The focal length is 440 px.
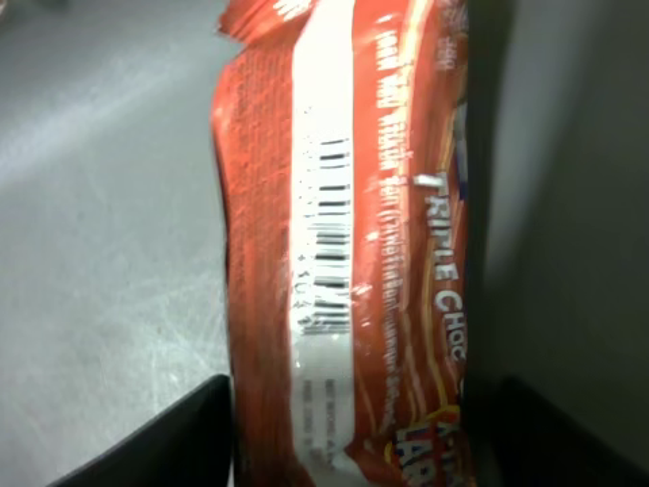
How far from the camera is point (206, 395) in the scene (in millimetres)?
87

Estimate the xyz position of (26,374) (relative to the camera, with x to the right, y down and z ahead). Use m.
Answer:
(-0.072, 0.032, 0.112)

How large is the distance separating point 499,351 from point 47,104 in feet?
0.376

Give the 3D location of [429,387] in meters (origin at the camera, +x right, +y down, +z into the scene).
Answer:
(0.016, 0.022, 0.067)

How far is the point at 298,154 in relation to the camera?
0.071 m

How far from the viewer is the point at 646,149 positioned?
0.089 meters

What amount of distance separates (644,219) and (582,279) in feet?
0.061

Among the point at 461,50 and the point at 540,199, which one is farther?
the point at 540,199

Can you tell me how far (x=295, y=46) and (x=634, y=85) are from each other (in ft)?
0.240

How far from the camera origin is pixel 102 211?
0.106 metres

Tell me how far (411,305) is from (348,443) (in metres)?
0.023

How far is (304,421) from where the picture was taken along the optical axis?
6.6 centimetres

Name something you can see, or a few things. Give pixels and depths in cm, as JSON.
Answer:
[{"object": "orange-red snack packet", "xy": [386, 161], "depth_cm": 6.7}, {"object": "barcode", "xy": [325, 232], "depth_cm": 6.6}]

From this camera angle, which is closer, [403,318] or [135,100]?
[403,318]

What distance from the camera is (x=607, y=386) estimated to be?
92 mm

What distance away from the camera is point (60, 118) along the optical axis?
104 millimetres

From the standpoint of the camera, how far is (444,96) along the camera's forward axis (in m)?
0.069
